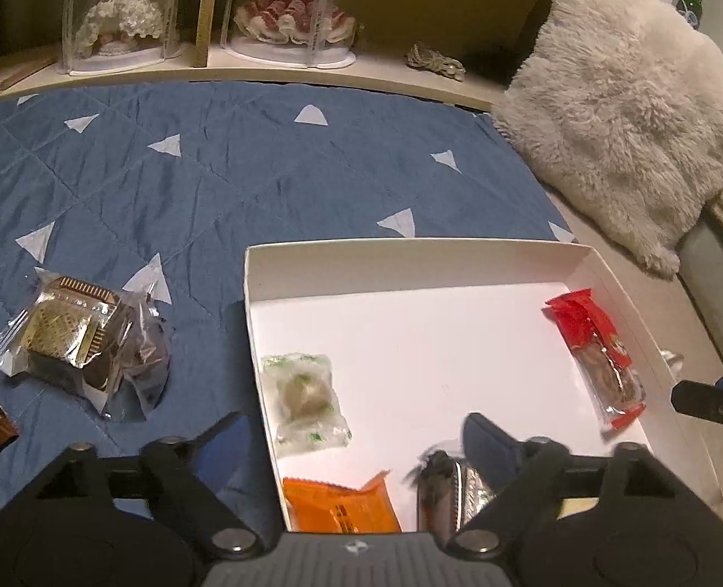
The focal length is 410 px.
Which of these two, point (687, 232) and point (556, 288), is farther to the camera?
point (687, 232)

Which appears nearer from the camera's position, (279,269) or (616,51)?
(279,269)

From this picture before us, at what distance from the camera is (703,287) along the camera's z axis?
1.567 ft

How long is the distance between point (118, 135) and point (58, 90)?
0.518 ft

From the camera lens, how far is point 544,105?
0.470 metres

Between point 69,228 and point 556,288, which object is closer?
point 69,228

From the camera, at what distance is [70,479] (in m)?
0.073

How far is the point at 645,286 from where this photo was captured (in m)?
0.471

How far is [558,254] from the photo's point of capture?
350mm

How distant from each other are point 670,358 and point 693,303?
0.249m

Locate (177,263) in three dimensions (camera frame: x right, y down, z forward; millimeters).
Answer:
(-128, -23, 269)

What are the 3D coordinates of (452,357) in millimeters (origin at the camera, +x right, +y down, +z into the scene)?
(66, 45, 289)

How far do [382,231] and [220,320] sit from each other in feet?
0.513

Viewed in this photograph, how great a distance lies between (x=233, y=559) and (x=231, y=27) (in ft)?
2.023

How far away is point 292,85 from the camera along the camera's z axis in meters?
0.453

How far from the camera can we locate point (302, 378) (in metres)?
0.228

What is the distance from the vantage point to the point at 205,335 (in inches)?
9.79

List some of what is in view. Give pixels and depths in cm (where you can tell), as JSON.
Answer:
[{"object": "green-and-clear wrapped sweet", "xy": [305, 402]}, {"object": "dark silvery packet", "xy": [448, 490], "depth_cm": 19.6}, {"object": "fluffy white cushion", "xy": [628, 109], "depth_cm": 40.0}, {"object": "white box", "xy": [412, 258], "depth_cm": 29.4}, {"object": "orange packet", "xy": [340, 504], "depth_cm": 17.6}, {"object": "red snack bar", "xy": [596, 357], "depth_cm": 30.5}]
